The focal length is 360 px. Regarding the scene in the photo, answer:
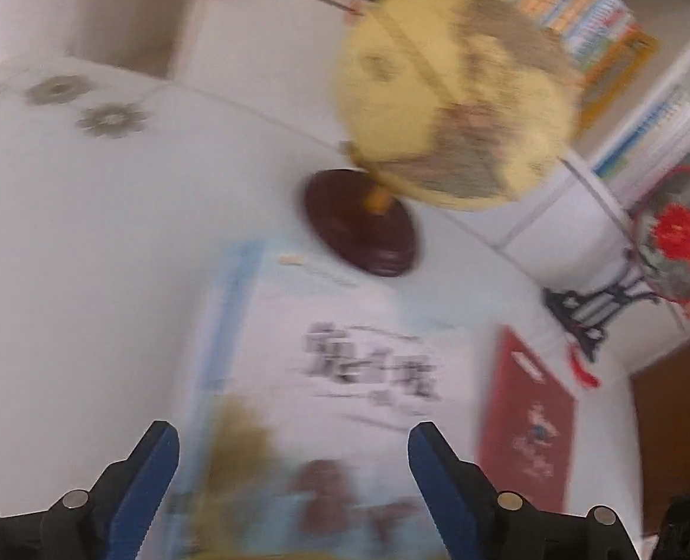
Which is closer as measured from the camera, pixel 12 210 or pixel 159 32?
pixel 12 210

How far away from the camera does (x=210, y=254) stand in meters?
0.263

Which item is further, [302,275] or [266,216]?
[266,216]

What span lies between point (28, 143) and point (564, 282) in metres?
0.733

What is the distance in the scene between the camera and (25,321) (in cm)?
16.3

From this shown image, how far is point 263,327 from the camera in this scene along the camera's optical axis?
18.7 centimetres

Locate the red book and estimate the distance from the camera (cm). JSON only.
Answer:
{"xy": [524, 438], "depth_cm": 31.2}

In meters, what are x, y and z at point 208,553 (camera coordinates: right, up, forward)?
(-0.051, -0.108, 0.106)

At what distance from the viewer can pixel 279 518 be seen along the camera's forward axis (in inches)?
5.12

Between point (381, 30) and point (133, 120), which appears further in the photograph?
point (133, 120)

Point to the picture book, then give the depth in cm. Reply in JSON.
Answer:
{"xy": [325, 360], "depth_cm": 19.5}

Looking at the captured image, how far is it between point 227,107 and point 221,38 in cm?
9.2

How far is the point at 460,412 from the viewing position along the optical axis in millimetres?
224

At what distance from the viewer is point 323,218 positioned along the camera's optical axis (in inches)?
12.94

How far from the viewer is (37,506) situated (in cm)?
11.1

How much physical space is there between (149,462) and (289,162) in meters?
0.352

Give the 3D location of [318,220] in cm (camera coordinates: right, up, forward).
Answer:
(-2.3, 5.5, 32.9)

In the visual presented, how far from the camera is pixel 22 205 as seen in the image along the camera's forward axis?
0.200 m

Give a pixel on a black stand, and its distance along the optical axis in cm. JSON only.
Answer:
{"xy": [592, 311], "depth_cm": 48.9}

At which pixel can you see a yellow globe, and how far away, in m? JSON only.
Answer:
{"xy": [454, 94], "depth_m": 0.185}

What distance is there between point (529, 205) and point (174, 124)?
449 mm
